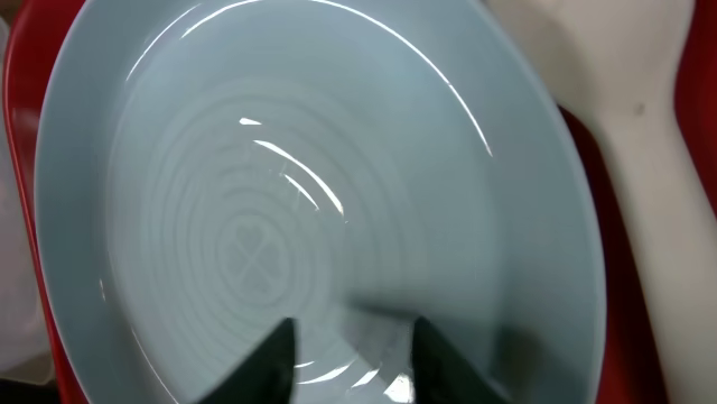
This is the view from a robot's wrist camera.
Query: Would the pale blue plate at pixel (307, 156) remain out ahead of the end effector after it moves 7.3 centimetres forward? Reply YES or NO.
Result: NO
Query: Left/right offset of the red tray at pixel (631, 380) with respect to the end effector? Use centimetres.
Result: 6.3 centimetres to the right
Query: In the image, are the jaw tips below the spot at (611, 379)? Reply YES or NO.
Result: NO
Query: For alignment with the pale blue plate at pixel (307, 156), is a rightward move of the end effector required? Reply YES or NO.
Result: NO
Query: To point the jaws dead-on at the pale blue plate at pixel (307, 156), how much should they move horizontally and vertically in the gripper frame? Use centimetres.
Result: 1.4 centimetres to the left, 3.8 centimetres up
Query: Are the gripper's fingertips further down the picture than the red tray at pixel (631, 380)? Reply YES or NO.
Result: NO
